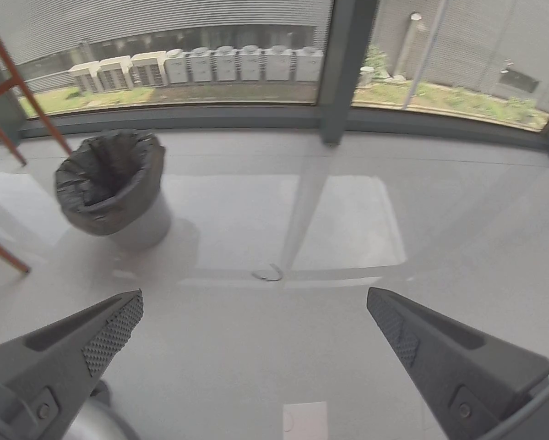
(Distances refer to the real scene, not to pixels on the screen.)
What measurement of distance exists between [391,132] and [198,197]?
0.790 m

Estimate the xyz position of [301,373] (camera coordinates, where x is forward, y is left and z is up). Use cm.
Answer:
(46.7, -6.1, -32.4)

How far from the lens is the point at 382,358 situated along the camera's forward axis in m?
0.488

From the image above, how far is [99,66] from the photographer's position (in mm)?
634

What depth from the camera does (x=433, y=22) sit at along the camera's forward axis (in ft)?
1.822

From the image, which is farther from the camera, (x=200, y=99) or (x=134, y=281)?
(x=200, y=99)

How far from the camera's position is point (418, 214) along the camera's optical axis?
0.686 metres

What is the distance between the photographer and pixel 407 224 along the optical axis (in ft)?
2.190

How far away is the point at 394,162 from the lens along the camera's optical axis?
0.794 metres

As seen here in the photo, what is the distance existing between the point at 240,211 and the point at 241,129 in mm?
360

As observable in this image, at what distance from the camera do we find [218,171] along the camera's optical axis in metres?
0.722

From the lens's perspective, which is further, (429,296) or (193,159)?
(193,159)

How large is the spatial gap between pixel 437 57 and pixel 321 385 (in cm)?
110.3

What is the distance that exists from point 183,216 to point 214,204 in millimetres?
94

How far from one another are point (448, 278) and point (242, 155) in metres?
0.729

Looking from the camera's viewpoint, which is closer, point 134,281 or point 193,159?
point 134,281

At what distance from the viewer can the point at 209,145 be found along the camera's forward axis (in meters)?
0.779

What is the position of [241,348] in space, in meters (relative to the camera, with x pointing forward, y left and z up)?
(0.485, 0.065, -0.275)

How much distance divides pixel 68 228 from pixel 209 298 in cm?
50.3

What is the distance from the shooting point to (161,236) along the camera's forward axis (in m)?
0.586

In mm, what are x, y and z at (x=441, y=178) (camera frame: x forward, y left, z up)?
(769, -617, 129)
